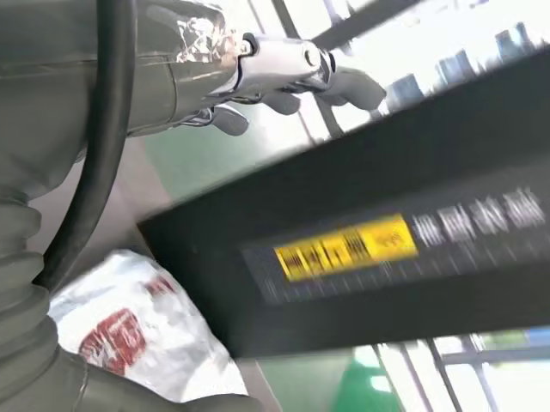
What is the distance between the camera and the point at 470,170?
0.181 meters

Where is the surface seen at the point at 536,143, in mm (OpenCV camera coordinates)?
(121, -29, 164)

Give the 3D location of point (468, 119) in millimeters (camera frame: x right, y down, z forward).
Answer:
(94, -42, 174)

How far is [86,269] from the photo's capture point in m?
0.265

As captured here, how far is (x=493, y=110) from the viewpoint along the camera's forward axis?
168 millimetres

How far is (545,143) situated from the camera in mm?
163

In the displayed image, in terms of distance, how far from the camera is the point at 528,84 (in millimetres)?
158

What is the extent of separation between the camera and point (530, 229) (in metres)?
0.178

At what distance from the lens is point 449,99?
6.90 inches

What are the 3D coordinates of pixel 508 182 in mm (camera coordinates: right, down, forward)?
(114, -12, 175)

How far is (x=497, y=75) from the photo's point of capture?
16.3cm

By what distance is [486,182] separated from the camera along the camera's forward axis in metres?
0.180
